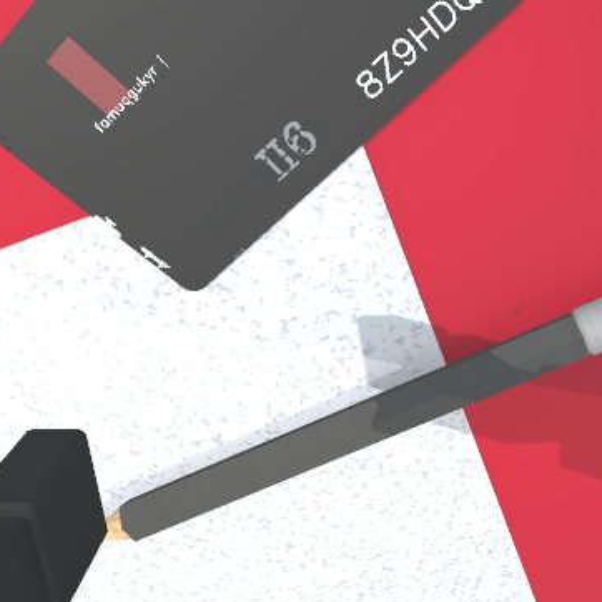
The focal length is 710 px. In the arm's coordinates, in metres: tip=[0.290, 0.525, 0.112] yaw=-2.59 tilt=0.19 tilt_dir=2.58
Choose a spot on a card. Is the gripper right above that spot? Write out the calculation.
Card: pixel (207, 107)
Spot straight below the gripper: (367, 244)
Gap right in the picture ≈ -0.028 m
Gap up in the picture ≈ 0.029 m
Picture right, in the arm's axes = (cos(yaw), sin(yaw)) = (cos(-2.59), sin(-2.59)) = (-0.852, -0.524)
Picture up, in the arm's axes = (-sin(yaw), cos(yaw)) = (0.524, -0.852)
Move = gap right * picture right + gap up * picture up = -0.028 * (-0.852, -0.524) + 0.029 * (0.524, -0.852) = (0.039, -0.010) m
Target = tip + move = (0.290, 0.525) + (0.039, -0.010) = (0.329, 0.515) m
Length of the move = sqrt(0.039^2 + (-0.010)^2) = 0.040 m
Lined up (within 0.02 m)? 0.040 >= 0.02, so no
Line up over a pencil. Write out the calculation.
Pencil: pixel (388, 413)
Spot straight below the gripper: (367, 244)
Gap right in the picture ≈ 0.002 m
Gap up in the picture ≈ -0.038 m
Picture right, in the arm's axes = (cos(yaw), sin(yaw)) = (cos(-2.59), sin(-2.59)) = (-0.852, -0.524)
Picture up, in the arm's axes = (-sin(yaw), cos(yaw)) = (0.524, -0.852)
Move = gap right * picture right + gap up * picture up = 0.002 * (-0.852, -0.524) + (-0.038) * (0.524, -0.852) = (-0.022, 0.031) m
Target = tip + move = (0.290, 0.525) + (-0.022, 0.031) = (0.268, 0.556) m
Length of the move = sqrt((-0.022)^2 + 0.031^2) = 0.038 m
Lined up already (within 0.02 m)? 0.038 >= 0.02, so no
